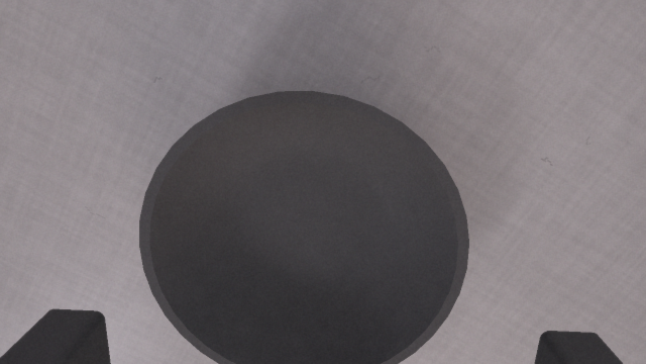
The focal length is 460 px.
(1) The point at (339, 47) or the point at (121, 326), which one's closer? Tell me briefly.
Solution: The point at (339, 47) sits closer.
(2) Is the point at (527, 51) or is the point at (515, 265) the farther one from the camera? Tell me briefly.
Solution: That would be the point at (515, 265).
(3) Does the bowl seen at (304, 234) fall at a range of less than 7 cm from the camera? Answer yes or no.
Solution: no
(4) How far back from the lens is the point at (557, 113)? Round it. Tell me briefly.
Solution: It's 13 cm away.
(5) Determine the distance from the point at (557, 113) to the bowl seen at (304, 234). Round it. Tell me briefly.
Solution: They're about 8 cm apart.
